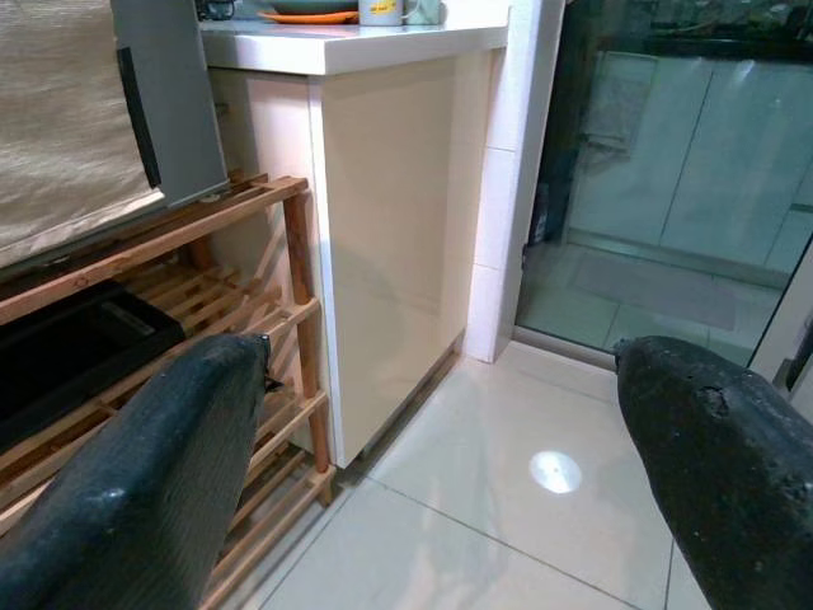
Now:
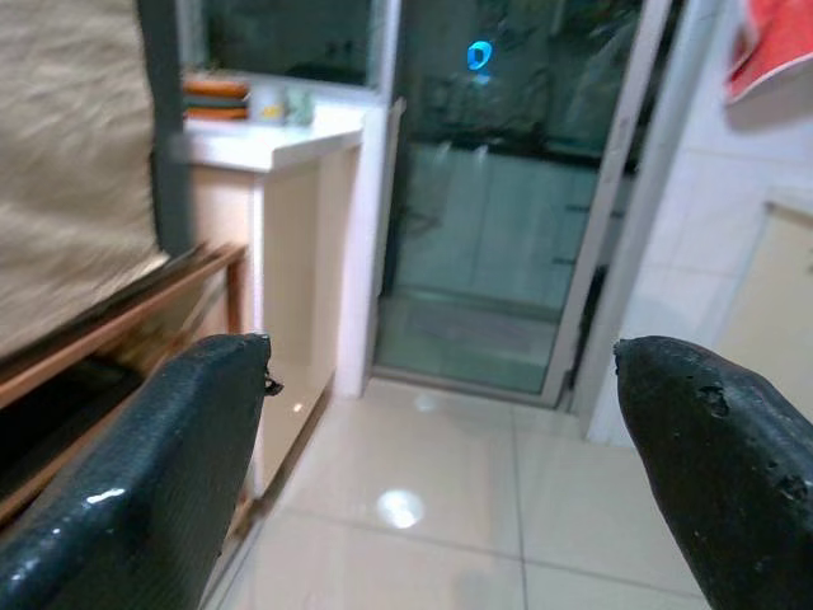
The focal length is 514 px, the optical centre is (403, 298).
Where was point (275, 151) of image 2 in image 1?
[328, 47]
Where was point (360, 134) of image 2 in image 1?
[504, 30]
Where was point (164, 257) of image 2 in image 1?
[160, 193]
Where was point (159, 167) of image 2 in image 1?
[138, 70]
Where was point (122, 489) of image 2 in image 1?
on the gripper
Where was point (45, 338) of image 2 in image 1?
out of view
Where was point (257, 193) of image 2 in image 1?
[317, 107]
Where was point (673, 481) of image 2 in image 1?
on the gripper
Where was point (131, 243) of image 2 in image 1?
[95, 174]
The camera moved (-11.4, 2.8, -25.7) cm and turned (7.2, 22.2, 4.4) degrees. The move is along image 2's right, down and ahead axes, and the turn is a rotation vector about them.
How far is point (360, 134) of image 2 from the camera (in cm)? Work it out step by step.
Same point in image 1: (504, 30)
Lens distortion: small
Without the rotation = (504, 30) rotated by (-7.2, -22.2, -4.4) degrees = (285, 107)
Parallax in x = 285 - 360 = -75 px
Pixels from centre = 285 - 403 = -118 px
Depth = (focal length × move right - pixels from centre × move ahead) / parallax = (514 × (-11.4) - (-118) × (-25.7)) / (-75) = (-5859.6 - 3032.6) / (-75) = -8892.2 / (-75) = 118.6 cm
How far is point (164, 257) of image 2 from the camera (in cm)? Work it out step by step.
Same point in image 1: (160, 193)
Lens distortion: small
Without the rotation = (160, 193) rotated by (-7.2, -22.2, -4.4) degrees = (-157, 270)
Parallax in x = -157 - 164 = -321 px
Pixels from centre = -157 - 403 = -560 px
Depth = (focal length × move right - pixels from centre × move ahead) / parallax = (514 × (-11.4) - (-560) × (-25.7)) / (-321) = (-5859.6 - 14392) / (-321) = -20251.6 / (-321) = 63.1 cm
